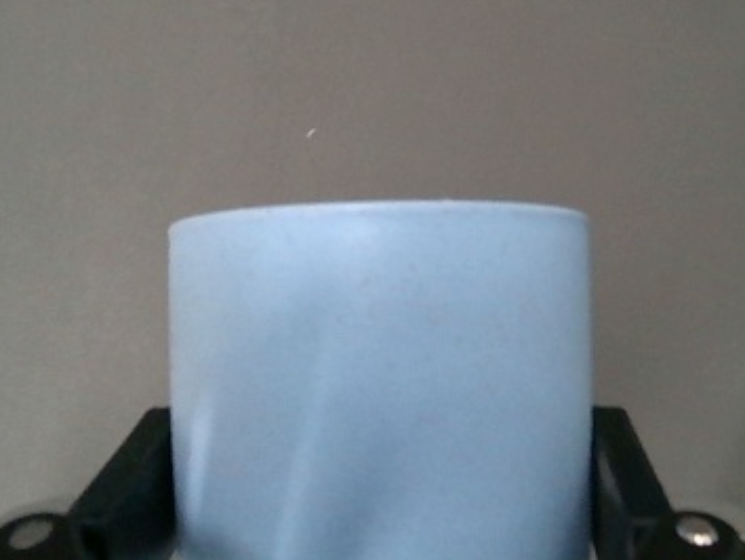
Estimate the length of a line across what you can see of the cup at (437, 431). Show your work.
Physical size: about 6.4 cm
Opposite edges: (173, 431), (590, 431)
Size in the image = 590 - 173 = 417 px
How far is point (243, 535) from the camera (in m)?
0.113
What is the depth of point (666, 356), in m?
0.565
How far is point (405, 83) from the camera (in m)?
0.517
